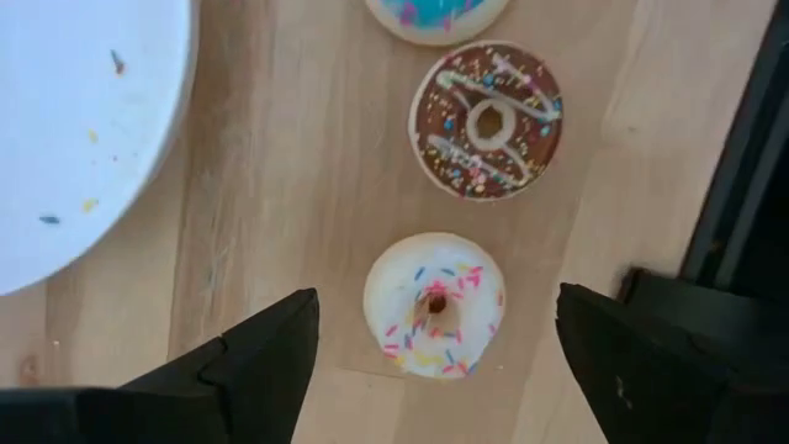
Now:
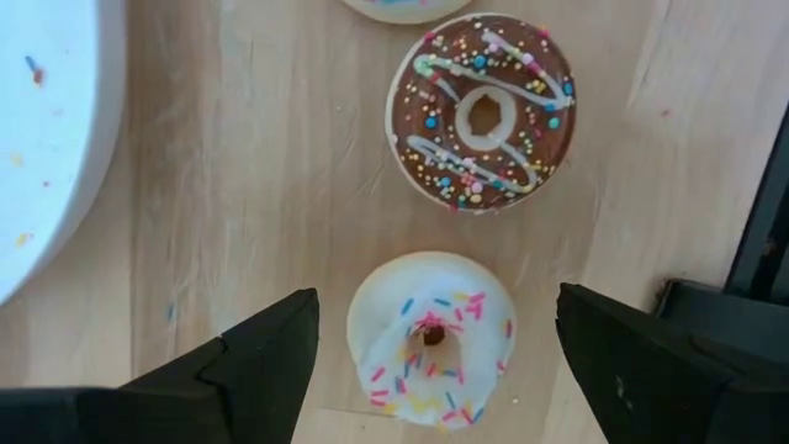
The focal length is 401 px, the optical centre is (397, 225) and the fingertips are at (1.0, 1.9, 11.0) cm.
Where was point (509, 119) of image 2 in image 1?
[509, 126]
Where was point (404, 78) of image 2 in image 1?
[428, 88]
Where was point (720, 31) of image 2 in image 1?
[677, 68]
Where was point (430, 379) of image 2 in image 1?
[433, 339]
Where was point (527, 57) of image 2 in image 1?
[526, 78]
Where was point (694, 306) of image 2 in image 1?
[654, 291]
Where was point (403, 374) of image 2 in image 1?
[411, 333]
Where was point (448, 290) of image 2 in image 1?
[453, 262]
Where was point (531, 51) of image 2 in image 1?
[530, 74]
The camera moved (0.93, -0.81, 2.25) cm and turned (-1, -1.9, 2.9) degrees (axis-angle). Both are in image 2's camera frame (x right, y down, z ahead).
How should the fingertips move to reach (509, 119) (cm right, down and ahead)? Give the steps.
Same point in image 1: (509, 126)
Lens distortion: small
Corrected for the turn = (509, 126) rotated by (1, 1.9, -2.9) degrees = (519, 112)
Parallax in x = 519 − 509 = 10 px
Pixels from centre = 519 − 397 = 122 px
Depth = (focal length × move right − pixels from centre × move ahead) ÷ parallax = (401 × 0.93 − 122 × 2.25) ÷ 10 = (372.93 − 274.5) ÷ 10 = 98.43 ÷ 10 = 9.8 cm
Right of the camera = (x − centre x) × depth ÷ focal length = (509 − 397) × 9.8 ÷ 401 = 2.7 cm
Down from the camera = (y − centre y) × depth ÷ focal length = (119 − 225) × 9.8 ÷ 401 = -2.6 cm
Offset = (right, down, depth) − fingertips = (2.7, -2.6, 9.8) − (1.0, 1.9, 11.0) = (1.7, -4.5, -1.2) cm
If I closed now, would that point be between the fingertips? no
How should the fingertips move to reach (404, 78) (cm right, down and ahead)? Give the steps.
Same point in image 1: (428, 88)
Lens distortion: small
Corrected for the turn = (428, 88) rotated by (1, 1.9, -2.9) degrees = (434, 78)
Parallax in x = 434 − 404 = 30 px
Pixels from centre = 434 − 397 = 37 px
Depth = (focal length × move right − pixels from centre × move ahead) ÷ parallax = (401 × 0.93 − 37 × 2.25) ÷ 30 = (372.93 − 83.25) ÷ 30 = 289.68 ÷ 30 = 9.7 cm
Right of the camera = (x − centre x) × depth ÷ focal length = (404 − 397) × 9.7 ÷ 401 = 0.2 cm
Down from the camera = (y − centre y) × depth ÷ focal length = (78 − 225) × 9.7 ÷ 401 = -3.6 cm
Offset = (right, down, depth) − fingertips = (0.2, -3.6, 9.7) − (1.0, 1.9, 11.0) = (-0.8, -5.5, -1.3) cm
If I closed now, would that point be between the fingertips? no
